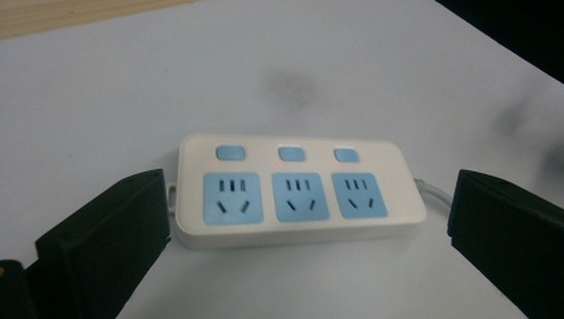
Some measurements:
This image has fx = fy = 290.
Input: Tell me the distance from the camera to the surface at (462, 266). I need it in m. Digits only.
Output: 0.221
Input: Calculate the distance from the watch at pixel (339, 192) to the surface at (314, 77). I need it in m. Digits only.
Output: not visible
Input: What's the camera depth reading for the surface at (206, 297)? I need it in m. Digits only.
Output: 0.170
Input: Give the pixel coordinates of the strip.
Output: (293, 230)
